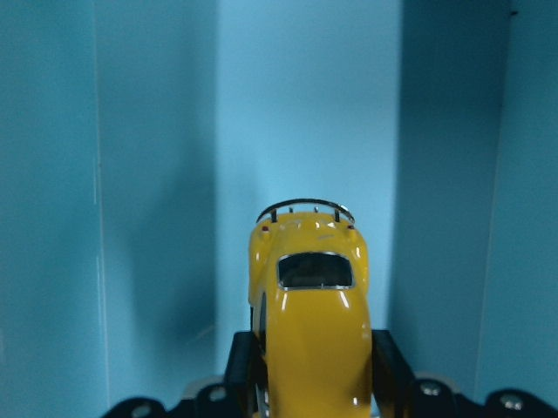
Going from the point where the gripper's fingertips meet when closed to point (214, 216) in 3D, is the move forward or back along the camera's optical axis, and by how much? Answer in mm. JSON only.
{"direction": "forward", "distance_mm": 61}

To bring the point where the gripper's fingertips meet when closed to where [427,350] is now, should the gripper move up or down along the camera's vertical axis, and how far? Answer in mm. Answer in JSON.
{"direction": "down", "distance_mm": 27}

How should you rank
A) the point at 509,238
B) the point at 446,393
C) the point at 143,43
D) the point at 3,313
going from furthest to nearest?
1. the point at 509,238
2. the point at 143,43
3. the point at 3,313
4. the point at 446,393

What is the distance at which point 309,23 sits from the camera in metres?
0.21

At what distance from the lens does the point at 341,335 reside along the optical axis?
0.470ft

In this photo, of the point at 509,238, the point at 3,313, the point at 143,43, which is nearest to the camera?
the point at 3,313

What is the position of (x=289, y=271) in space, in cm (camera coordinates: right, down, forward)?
(0.2, 2.5, 15.2)

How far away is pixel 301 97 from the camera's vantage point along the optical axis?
0.708 ft

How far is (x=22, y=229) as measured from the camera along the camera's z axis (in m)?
0.15

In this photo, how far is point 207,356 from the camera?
0.758ft

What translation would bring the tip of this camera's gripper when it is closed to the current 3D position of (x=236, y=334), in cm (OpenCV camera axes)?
(-2.9, -1.1, -0.6)

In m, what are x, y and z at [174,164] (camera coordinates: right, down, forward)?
(-0.058, -0.022, 0.214)

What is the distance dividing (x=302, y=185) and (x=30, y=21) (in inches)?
5.53

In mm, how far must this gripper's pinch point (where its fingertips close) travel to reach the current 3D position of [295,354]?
21

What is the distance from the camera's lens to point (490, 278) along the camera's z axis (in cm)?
23.9

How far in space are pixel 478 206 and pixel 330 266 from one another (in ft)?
0.41

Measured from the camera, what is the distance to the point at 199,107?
212 millimetres

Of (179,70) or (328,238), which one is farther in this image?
(179,70)

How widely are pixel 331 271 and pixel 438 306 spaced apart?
11.9 centimetres

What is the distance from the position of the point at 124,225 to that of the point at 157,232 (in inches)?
0.70

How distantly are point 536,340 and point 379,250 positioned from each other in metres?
0.09

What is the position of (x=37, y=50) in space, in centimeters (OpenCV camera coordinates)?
(-9.6, -6.1, 15.6)

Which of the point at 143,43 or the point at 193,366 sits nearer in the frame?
the point at 143,43

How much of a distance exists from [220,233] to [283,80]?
0.09 m

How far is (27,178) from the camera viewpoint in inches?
6.00

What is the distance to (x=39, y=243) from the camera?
0.530 ft

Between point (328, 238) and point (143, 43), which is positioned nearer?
point (328, 238)
